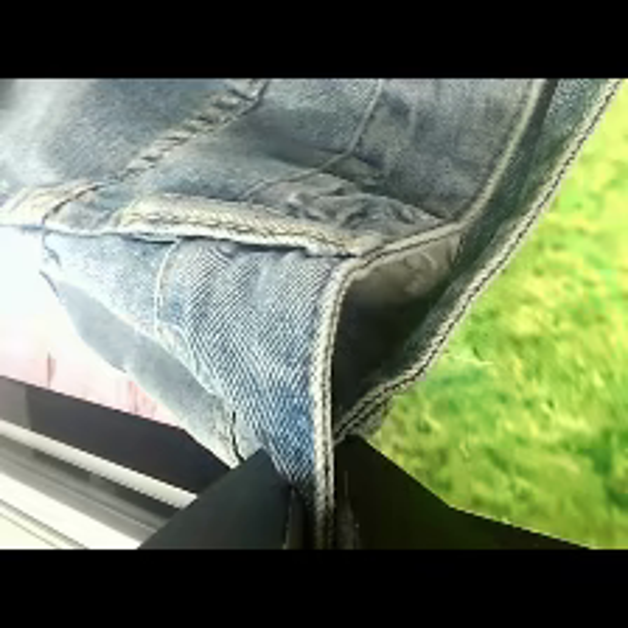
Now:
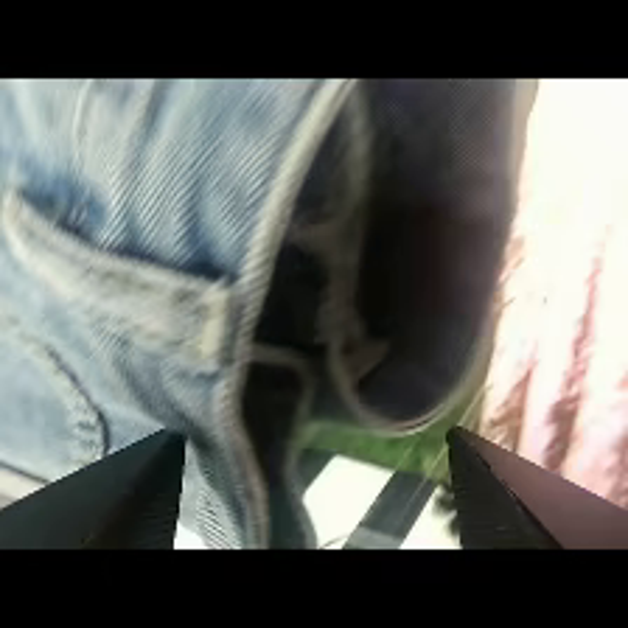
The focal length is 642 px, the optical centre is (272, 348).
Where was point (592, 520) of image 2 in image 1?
on the gripper
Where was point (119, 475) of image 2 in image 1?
on the gripper
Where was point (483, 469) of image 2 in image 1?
on the gripper
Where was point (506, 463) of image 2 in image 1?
on the gripper
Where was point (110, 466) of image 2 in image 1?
on the gripper
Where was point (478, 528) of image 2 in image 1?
on the gripper
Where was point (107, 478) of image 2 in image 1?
on the gripper
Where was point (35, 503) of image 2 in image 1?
on the gripper
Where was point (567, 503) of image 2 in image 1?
on the gripper
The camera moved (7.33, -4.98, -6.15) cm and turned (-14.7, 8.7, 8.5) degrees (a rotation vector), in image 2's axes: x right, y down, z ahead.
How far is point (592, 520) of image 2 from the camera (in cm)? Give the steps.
Same point in image 1: it moves with the camera, so can't triangulate
Estimated depth ≈ 11.0 cm
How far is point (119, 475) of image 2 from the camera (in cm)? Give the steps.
Same point in image 1: it moves with the camera, so can't triangulate
Estimated depth ≈ 13.1 cm
